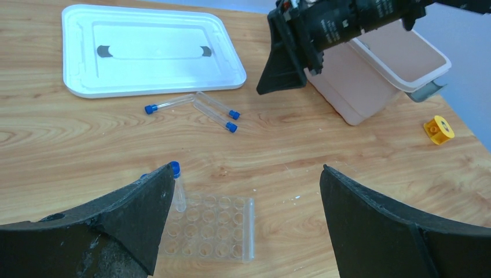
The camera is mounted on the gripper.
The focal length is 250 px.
### Does the blue cap at 150,108 lie within pixel columns 0 to width / 2?
Yes

### Starting from the middle of the photo, should the arm slide right or left to avoid the blue cap at 150,108?
Right

